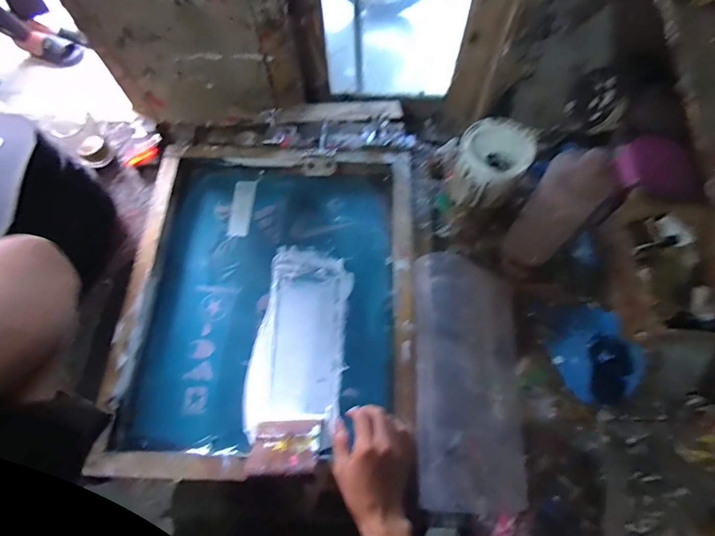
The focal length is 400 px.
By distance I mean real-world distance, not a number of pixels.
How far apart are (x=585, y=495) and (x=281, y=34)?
2.852 ft

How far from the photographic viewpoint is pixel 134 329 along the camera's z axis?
61.3 centimetres

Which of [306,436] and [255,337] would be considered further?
[255,337]

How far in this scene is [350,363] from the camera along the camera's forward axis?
2.033 ft

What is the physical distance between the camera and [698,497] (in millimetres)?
532

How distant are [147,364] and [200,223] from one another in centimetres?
25.6

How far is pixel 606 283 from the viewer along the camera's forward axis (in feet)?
2.106

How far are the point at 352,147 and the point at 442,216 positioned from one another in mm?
210

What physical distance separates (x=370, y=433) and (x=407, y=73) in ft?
6.380

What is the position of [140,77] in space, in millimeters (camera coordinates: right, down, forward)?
(-436, -383, 795)

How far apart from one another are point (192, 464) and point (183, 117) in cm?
72.0

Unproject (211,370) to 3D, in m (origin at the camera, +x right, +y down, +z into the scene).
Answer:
(-0.228, 0.160, 0.617)

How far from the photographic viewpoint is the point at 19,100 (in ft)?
5.947

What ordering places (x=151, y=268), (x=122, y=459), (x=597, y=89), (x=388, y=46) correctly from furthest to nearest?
1. (x=388, y=46)
2. (x=597, y=89)
3. (x=151, y=268)
4. (x=122, y=459)

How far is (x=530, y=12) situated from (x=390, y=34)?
137.6 cm

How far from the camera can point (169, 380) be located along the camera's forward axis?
1.985 feet

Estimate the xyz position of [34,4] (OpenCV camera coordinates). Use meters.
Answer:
(-1.413, -1.151, 1.730)

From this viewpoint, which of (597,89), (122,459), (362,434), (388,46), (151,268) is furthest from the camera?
(388,46)

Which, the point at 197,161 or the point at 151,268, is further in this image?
the point at 197,161

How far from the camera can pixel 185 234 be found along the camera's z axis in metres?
0.705

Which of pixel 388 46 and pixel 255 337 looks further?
pixel 388 46

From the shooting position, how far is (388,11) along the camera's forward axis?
1.764 metres

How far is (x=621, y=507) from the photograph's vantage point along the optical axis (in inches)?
20.51
